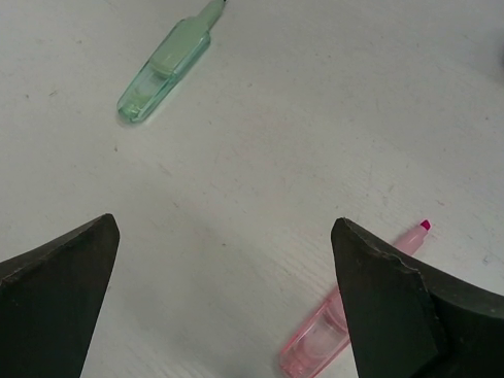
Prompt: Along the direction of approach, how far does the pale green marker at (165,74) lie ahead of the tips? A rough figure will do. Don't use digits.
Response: One hundred forty-five millimetres

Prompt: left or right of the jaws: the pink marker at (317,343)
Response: Right

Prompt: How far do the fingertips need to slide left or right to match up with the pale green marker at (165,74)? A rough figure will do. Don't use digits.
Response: Left forty-five millimetres

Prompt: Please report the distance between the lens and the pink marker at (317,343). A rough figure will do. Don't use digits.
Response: Two hundred fourteen millimetres

